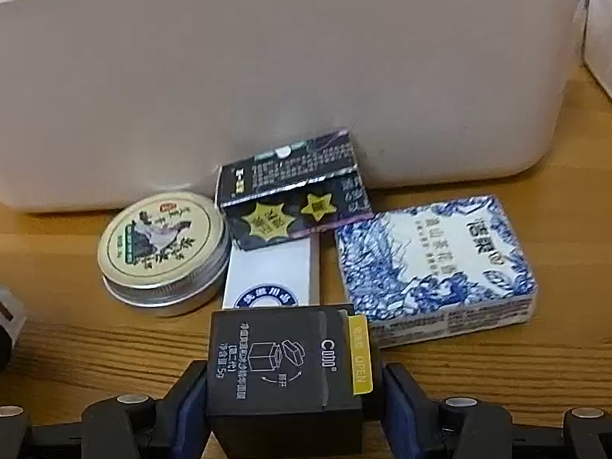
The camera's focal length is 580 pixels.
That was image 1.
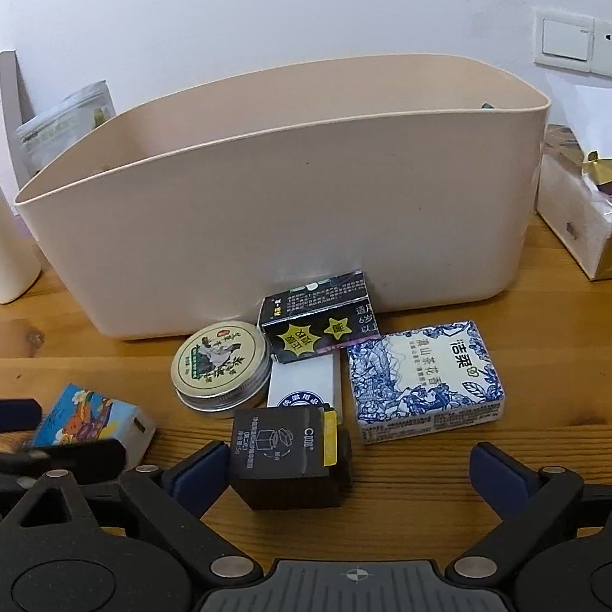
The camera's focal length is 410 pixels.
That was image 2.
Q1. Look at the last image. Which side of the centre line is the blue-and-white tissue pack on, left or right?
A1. right

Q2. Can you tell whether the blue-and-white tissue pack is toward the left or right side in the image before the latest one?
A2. right

